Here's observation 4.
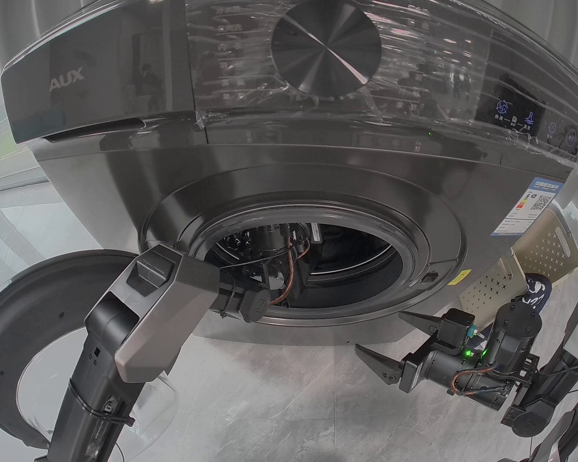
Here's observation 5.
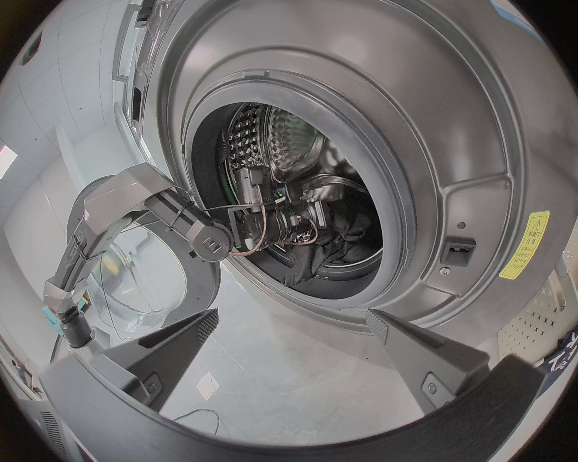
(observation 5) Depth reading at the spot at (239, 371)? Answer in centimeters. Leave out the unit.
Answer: 42.0
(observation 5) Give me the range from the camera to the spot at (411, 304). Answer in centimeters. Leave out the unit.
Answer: 13.0
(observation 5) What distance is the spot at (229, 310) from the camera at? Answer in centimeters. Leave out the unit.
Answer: 65.9
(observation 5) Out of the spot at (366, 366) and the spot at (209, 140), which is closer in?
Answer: spot at (209, 140)
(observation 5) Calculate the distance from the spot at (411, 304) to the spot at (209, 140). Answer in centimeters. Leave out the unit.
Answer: 31.2
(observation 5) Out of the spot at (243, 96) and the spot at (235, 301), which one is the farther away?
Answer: spot at (235, 301)
